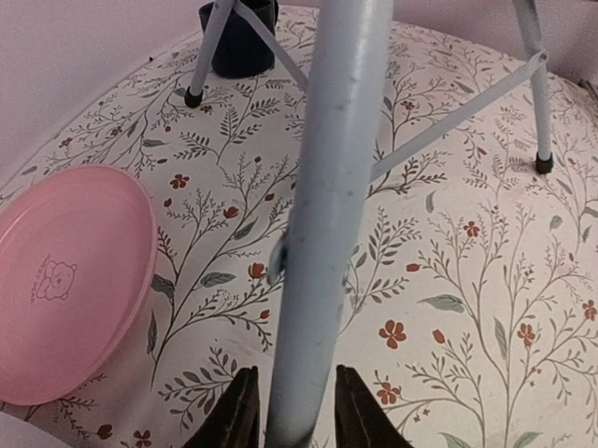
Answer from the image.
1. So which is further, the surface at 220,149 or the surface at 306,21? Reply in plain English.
The surface at 306,21, I'd say.
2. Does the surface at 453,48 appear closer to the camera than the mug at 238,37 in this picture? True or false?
false
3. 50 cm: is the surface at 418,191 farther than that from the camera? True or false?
false
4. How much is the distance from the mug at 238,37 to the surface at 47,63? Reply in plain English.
Around 26.4 cm.
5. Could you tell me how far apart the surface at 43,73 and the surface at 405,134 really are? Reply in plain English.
It comes to 44.8 cm.
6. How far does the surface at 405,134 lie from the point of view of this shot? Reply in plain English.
I'd say 28.2 cm.
